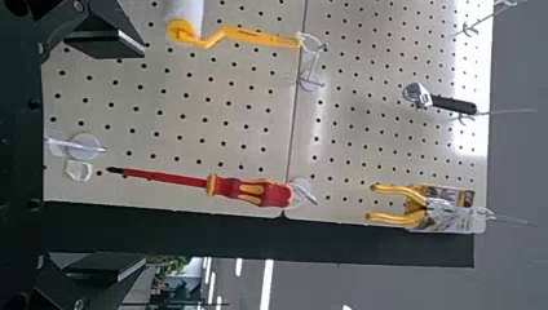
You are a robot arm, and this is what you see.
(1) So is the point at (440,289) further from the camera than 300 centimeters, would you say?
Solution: no
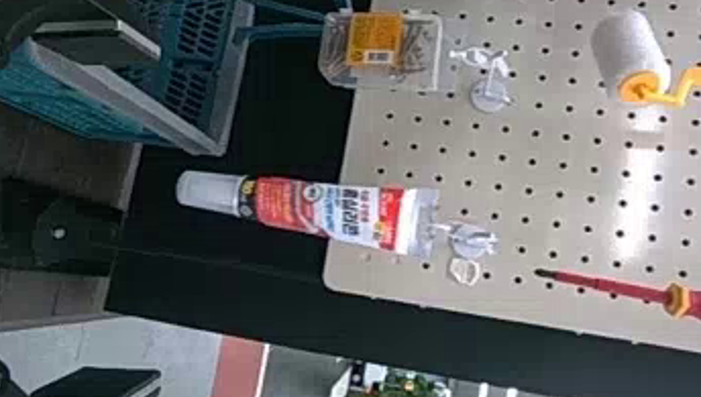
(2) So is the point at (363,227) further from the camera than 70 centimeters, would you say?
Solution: no
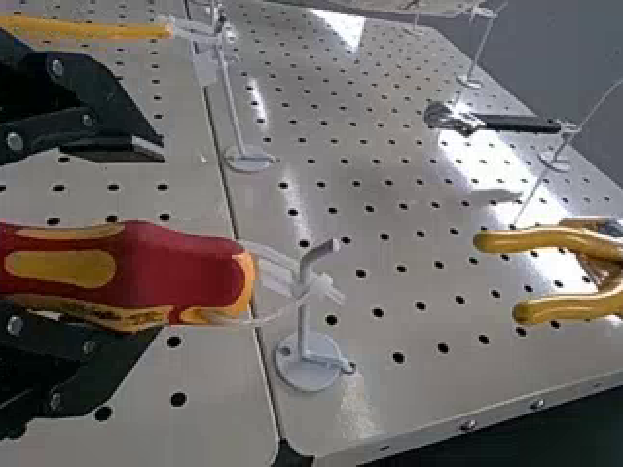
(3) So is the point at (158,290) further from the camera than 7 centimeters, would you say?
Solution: yes
